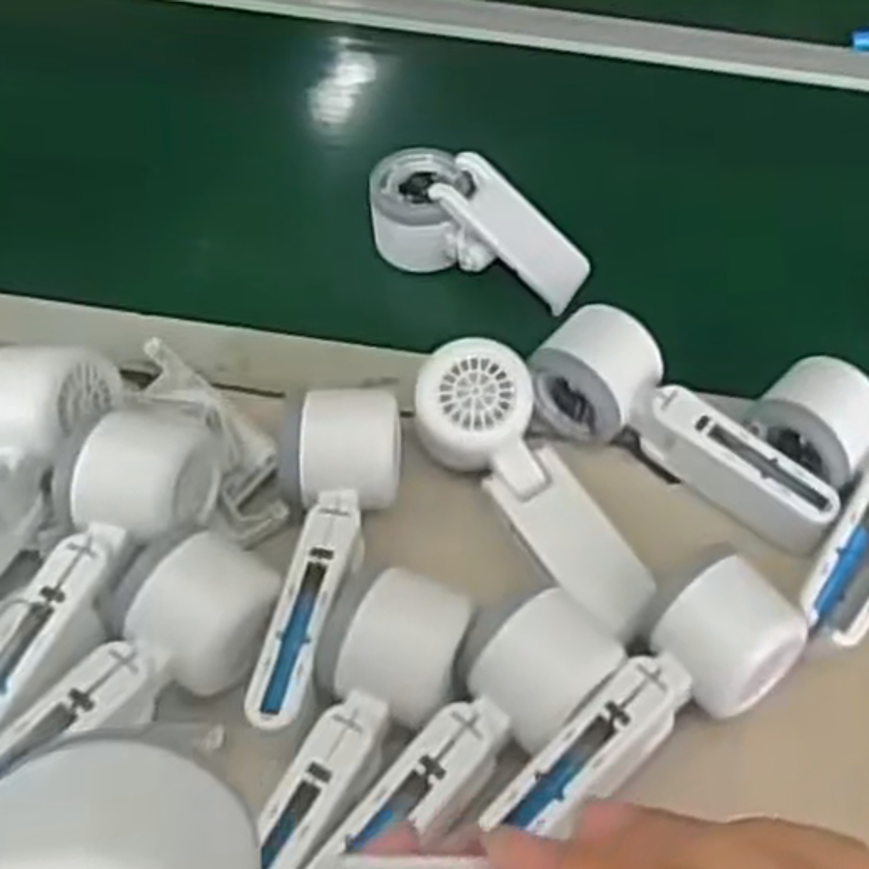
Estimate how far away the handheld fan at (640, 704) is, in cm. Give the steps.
Edges: (763, 576), (537, 835)
Real size ≈ 14.5 cm
Size in pixels = √((763 - 537)² + (835 - 576)²) = 344 px
Focal length ≈ 1090 px
Distance = focal length × real size / size in pixels = 1090 × 14.5 / 344 = 45.9 cm
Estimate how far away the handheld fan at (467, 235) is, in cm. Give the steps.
Edges: (369, 201), (592, 266)
Real size ≈ 13.5 cm
Size in pixels = √((592 - 369)² + (266 - 201)²) = 232 px
Distance = focal length × real size / size in pixels = 1090 × 13.5 / 232 = 63.4 cm
